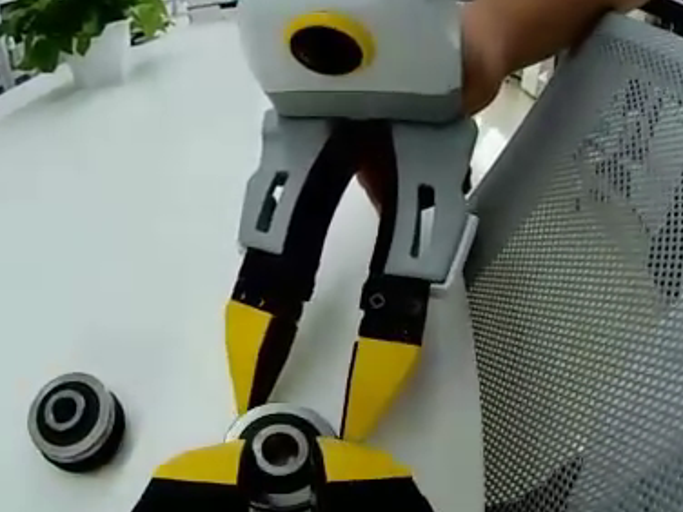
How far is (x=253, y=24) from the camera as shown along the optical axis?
0.099 metres

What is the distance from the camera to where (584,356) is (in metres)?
0.160

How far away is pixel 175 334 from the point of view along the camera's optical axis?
175mm

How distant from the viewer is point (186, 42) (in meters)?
0.960

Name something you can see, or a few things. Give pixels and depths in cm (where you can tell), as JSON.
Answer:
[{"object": "mesh chair", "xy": [669, 336]}, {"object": "wheel", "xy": [278, 449], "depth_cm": 12.7}]

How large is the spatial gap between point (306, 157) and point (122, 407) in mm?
132

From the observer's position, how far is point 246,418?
13.1 cm

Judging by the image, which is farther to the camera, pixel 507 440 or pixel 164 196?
pixel 164 196

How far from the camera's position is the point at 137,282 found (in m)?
0.200

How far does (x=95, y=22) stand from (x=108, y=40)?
0.218ft

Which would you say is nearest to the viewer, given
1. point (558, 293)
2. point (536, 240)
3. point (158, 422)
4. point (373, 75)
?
point (373, 75)

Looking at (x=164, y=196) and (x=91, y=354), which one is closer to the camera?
(x=91, y=354)

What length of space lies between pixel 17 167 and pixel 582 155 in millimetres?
547

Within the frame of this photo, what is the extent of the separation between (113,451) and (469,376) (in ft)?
0.527

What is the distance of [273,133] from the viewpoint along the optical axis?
0.514 ft

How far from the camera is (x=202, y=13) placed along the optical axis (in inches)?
64.90

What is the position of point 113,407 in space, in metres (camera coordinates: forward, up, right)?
(0.127, -0.062, -0.091)

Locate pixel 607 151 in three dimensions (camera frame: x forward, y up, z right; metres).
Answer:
(0.176, 0.060, 0.154)
